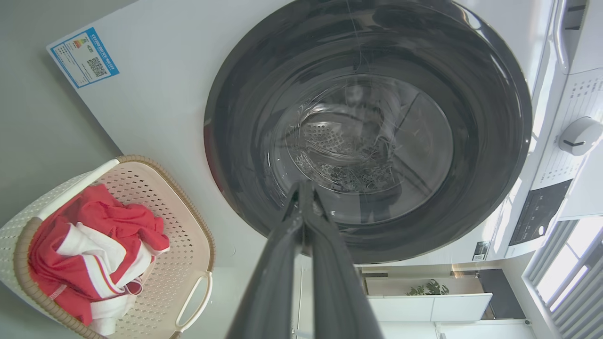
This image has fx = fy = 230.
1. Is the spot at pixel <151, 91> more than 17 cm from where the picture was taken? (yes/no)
Yes.
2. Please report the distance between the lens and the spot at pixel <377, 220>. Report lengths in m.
0.477 m.
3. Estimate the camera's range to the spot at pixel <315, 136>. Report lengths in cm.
41.5 cm.
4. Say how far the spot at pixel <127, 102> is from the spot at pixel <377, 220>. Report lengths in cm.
51.6 cm.
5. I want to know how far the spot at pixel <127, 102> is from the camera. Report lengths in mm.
386 mm.
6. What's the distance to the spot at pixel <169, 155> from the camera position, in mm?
433 mm.
